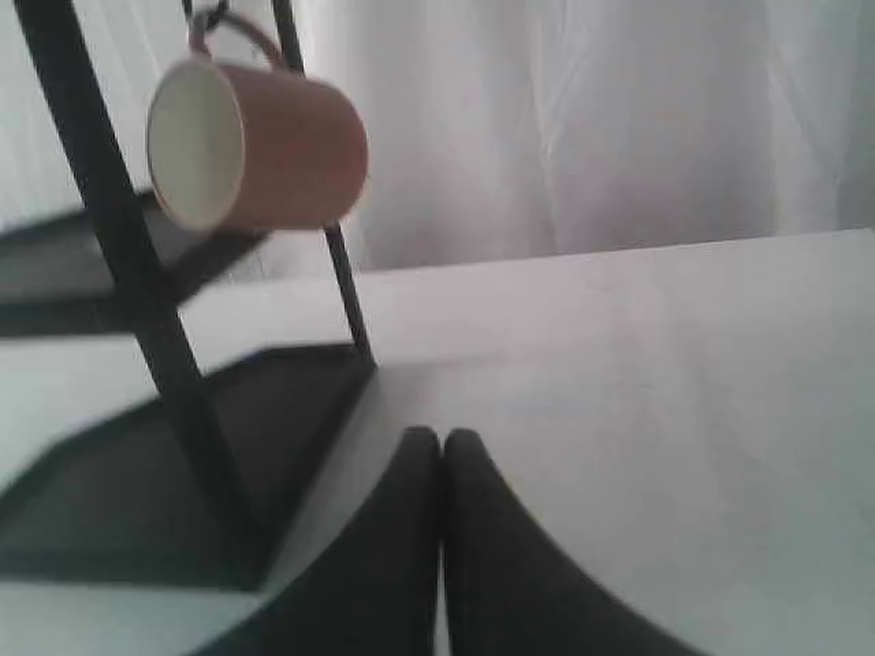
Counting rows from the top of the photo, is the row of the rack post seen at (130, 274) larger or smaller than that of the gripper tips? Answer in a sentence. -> The row number is smaller for the rack post seen at (130, 274).
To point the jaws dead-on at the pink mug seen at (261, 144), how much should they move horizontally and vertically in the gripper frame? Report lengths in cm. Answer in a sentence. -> 8 cm to the left and 3 cm up should do it.
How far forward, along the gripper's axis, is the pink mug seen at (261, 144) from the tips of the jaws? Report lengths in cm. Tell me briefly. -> Estimated 23 cm.
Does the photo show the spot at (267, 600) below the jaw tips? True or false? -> True.
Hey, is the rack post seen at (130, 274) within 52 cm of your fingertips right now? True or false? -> true
